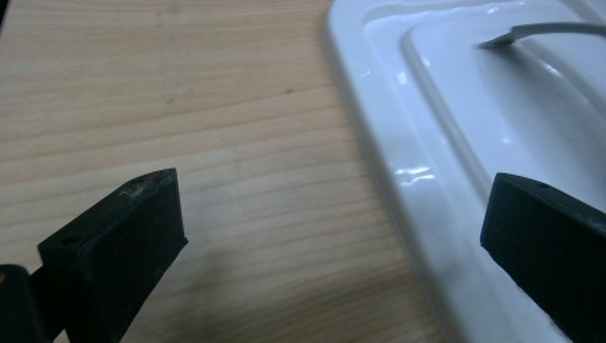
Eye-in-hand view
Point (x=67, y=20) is 0.0 centimetres above the tabletop.
